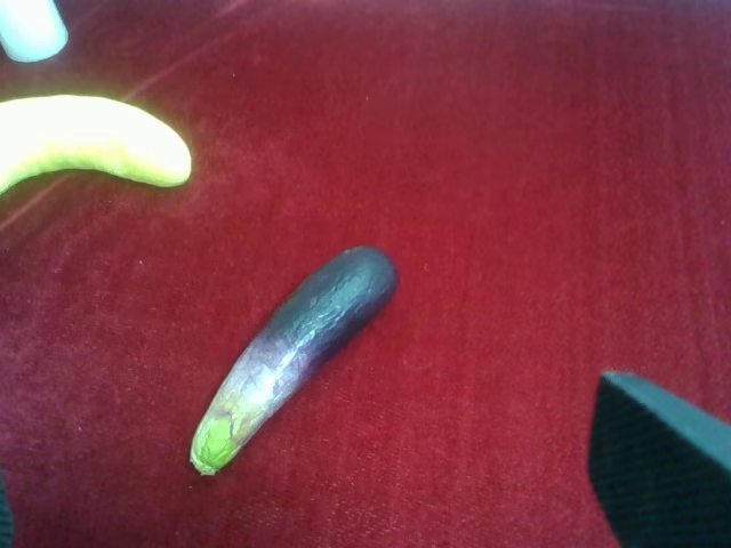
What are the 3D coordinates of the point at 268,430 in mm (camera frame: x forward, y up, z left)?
(373, -76, 55)

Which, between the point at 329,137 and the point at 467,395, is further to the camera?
the point at 329,137

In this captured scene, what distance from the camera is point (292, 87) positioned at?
520 mm

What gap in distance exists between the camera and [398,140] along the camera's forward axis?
19.14 inches

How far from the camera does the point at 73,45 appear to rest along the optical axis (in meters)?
0.552

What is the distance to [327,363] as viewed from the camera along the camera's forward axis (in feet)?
1.272

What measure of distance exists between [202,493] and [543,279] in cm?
22.6

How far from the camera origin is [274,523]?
347mm

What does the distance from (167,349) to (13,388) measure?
0.085m

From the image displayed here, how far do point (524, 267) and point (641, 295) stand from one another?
0.222 feet

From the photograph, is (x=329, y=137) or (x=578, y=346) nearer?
(x=578, y=346)

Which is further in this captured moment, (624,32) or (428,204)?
(624,32)

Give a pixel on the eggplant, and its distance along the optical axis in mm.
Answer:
(298, 348), 363 mm

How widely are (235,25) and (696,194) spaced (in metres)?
0.365

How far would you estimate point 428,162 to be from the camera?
47.4 cm

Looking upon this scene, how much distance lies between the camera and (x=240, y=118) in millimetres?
503

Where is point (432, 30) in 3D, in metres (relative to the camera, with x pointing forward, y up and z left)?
(0.551, 0.201, -0.047)

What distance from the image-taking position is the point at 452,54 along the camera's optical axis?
53.4cm
